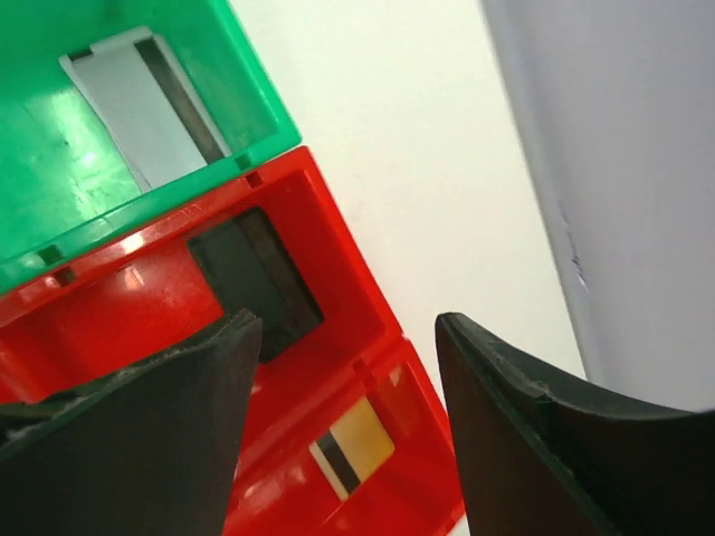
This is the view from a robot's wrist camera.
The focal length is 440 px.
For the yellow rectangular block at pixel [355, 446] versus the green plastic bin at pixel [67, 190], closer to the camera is the green plastic bin.
